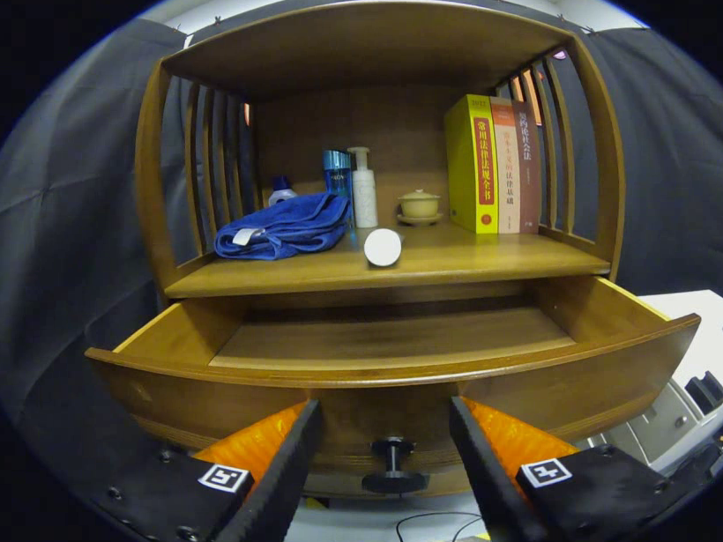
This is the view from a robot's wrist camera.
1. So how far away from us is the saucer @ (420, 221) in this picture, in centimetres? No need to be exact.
54 centimetres
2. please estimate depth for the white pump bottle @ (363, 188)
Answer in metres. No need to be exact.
0.56 metres
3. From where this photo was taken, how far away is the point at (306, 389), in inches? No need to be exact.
5 inches
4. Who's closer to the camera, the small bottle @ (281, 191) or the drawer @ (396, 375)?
The drawer
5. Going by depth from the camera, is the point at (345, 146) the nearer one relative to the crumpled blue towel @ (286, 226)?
No
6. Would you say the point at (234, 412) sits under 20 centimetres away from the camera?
Yes
